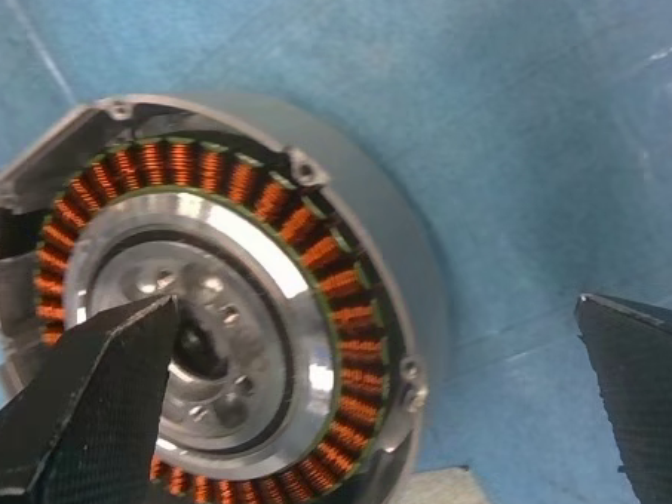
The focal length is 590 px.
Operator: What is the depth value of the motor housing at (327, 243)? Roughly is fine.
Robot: I'd say 10cm.
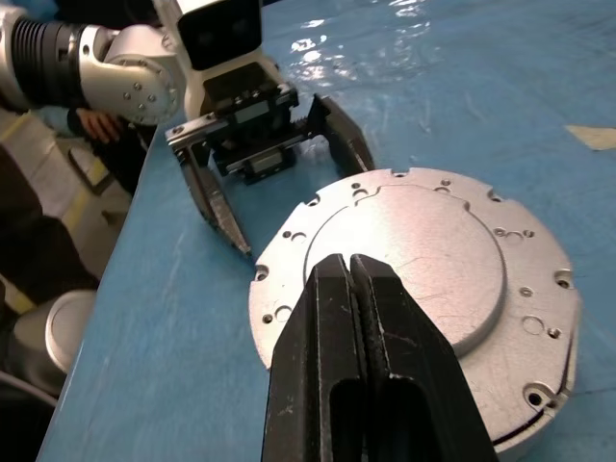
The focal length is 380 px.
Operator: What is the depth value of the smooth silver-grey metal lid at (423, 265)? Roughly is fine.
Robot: I'd say 11cm.
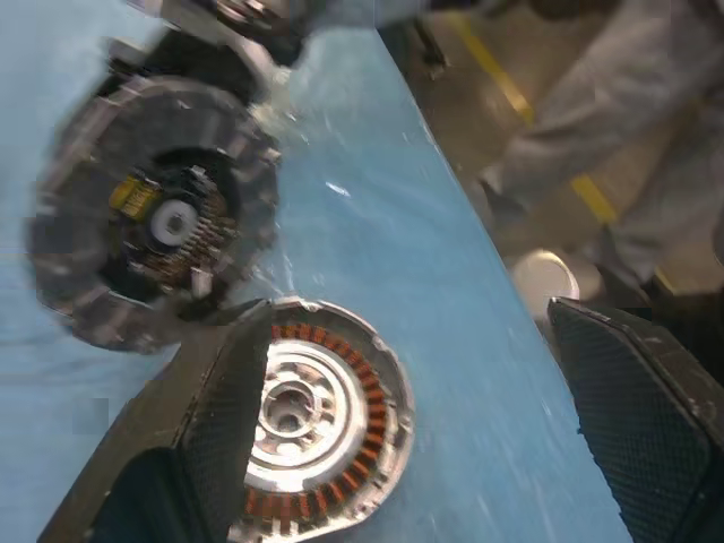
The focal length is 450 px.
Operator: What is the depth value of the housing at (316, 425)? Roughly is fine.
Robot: I'd say 17cm.
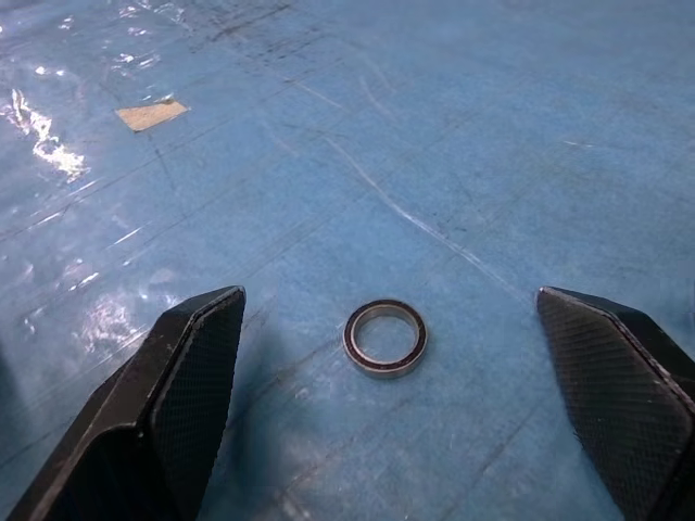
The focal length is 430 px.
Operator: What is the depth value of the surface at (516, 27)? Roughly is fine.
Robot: I'd say 22cm.
